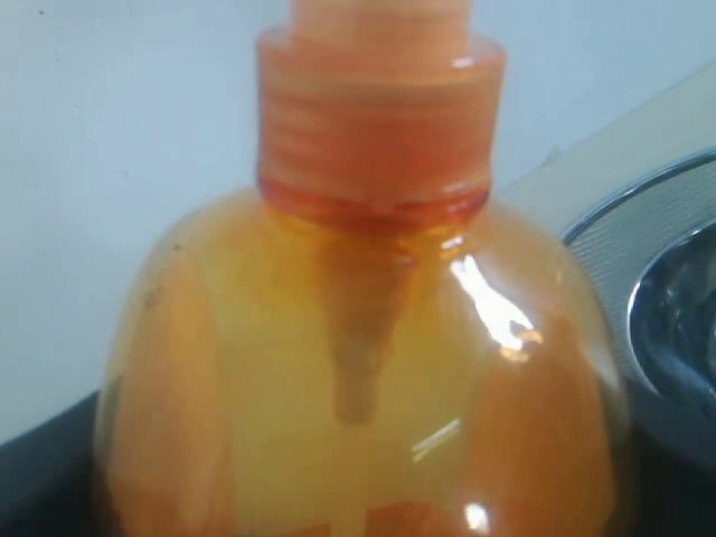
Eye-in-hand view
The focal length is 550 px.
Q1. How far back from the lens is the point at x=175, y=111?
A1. The distance between the lens and the point at x=175, y=111 is 38.2 cm.

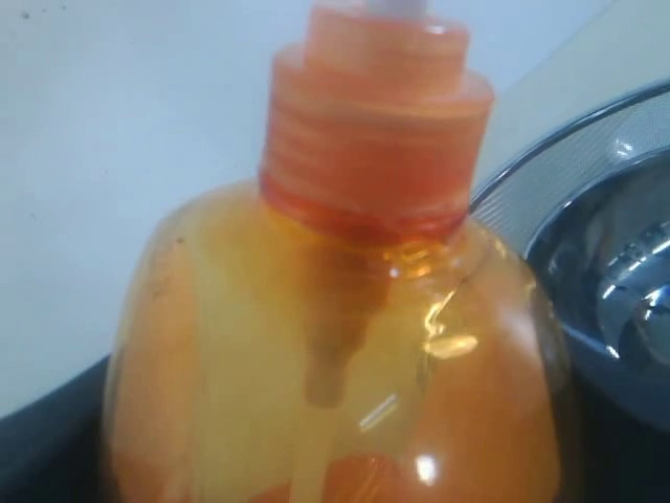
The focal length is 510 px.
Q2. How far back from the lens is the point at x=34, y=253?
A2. The distance between the lens and the point at x=34, y=253 is 36.0 cm.

